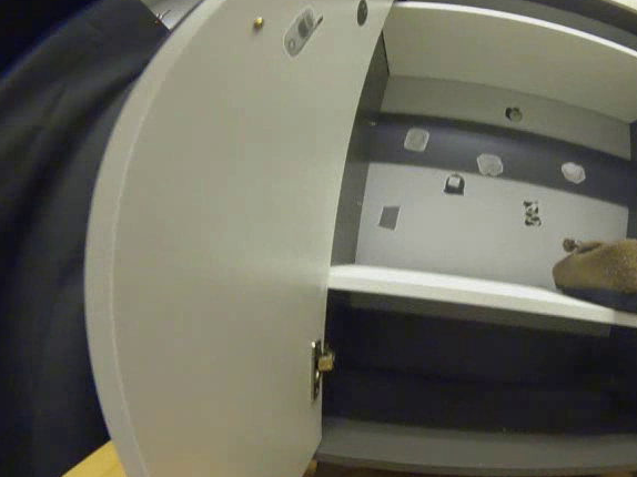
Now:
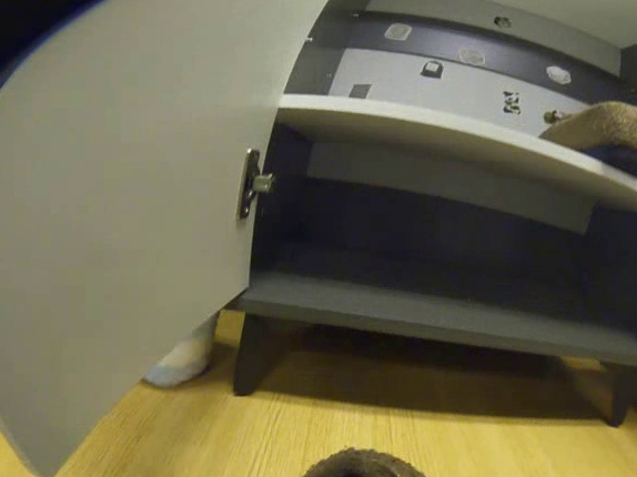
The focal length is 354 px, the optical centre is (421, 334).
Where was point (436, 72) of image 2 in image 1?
[458, 188]
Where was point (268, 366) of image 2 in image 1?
out of view
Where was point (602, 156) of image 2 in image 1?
[614, 304]
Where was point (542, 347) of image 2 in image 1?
[564, 472]
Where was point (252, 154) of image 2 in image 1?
[316, 346]
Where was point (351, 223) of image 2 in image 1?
[396, 349]
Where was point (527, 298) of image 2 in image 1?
[556, 416]
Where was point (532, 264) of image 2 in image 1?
[561, 372]
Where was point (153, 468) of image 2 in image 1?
out of view
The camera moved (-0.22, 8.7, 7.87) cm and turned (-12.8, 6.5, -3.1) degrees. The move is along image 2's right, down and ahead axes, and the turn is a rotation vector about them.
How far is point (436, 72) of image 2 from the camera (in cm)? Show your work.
In image 1: (458, 188)
Lens distortion: too large to triangulate
Depth by eye ~ 43.4 cm
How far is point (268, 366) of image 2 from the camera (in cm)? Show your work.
In image 1: out of view, so can't triangulate
Depth by eye ~ 39.9 cm
